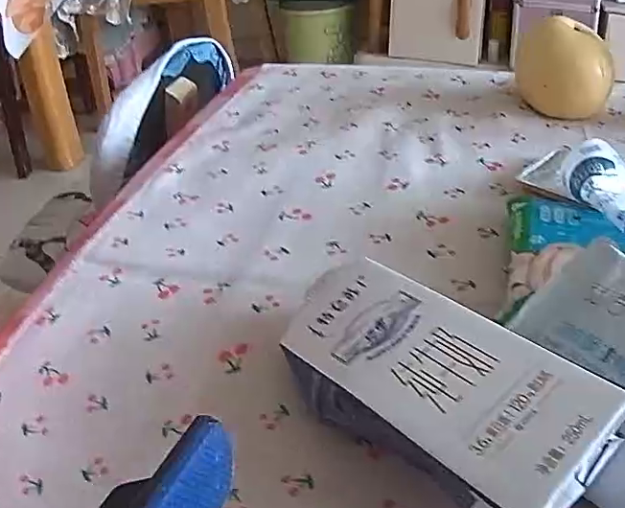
> What is the distance between the spot at pixel (559, 255) and the green bin at (315, 30), measured point to point? Answer in centimetres. No need to be exact.
146cm.
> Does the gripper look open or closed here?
It looks open
> I want to know how far the green bin at (315, 30) is from the camera. Answer in centimetres. No need to be exact.
157cm.
> Which is farther out, the spot at pixel (559, 255) or the point at (454, 392)?
The spot at pixel (559, 255).
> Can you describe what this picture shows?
A white milk carton, a blue and green packet, a tube and a round yellow fruit lie on a table with a cherry-print tablecloth, with a green bin and wooden furniture legs in the background.
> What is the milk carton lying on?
A cherry-print tablecloth
> How far would I have to move to get from the point at (454, 392) to the spot at pixel (393, 0) in a straight line? Answer in centimetres. No need to be exact.
143cm.
